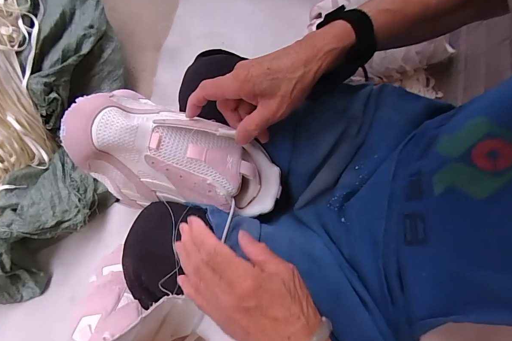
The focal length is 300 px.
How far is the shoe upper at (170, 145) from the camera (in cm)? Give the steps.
Edge pixels: (61, 120), (276, 200)
Actual span: about 27.3 cm
Span in the image = sqrt((276 - 61)^2 + (200 - 120)^2) = 229 px
Distance = focal length * actual span / span in the image = 300 * 27.3 / 229 = 35.8 cm
